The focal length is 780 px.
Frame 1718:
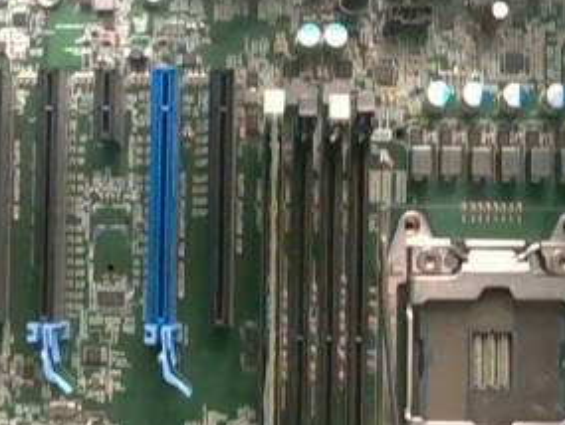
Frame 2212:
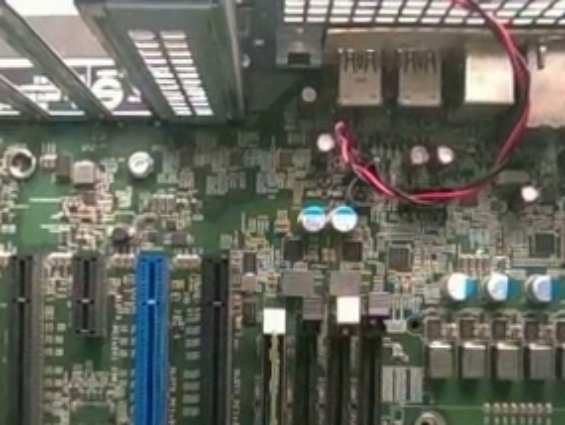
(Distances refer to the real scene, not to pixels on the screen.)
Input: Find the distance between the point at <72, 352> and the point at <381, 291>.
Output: 10.3 cm
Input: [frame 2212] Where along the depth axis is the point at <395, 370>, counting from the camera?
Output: 25.3 cm
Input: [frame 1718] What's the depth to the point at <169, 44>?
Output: 29.1 cm
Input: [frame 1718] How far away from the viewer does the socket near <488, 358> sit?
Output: 28.0 cm
